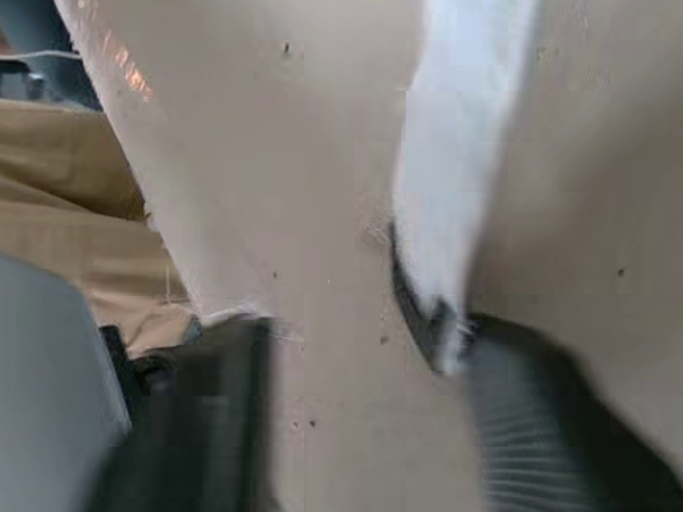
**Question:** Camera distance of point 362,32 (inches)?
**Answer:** That's 4.6 in.

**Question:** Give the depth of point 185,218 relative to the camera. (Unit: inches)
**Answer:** Looks like 6.6 in.

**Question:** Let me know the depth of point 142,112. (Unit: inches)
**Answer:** About 7.5 in from the camera.

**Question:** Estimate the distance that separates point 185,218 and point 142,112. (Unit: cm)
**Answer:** It's about 4.4 cm.

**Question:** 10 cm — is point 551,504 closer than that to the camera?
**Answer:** yes

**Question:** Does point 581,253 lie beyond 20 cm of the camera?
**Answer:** no

